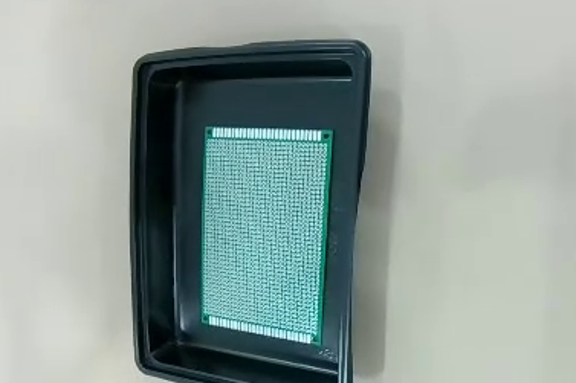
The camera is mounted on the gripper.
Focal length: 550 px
Q1. the depth at the green board? Reply in plain English.
A1. I'd say 30.4 centimetres.

Q2. Looking at this picture, how long is the green board? Reply in plain English.
A2. Estimated 11.9 centimetres.

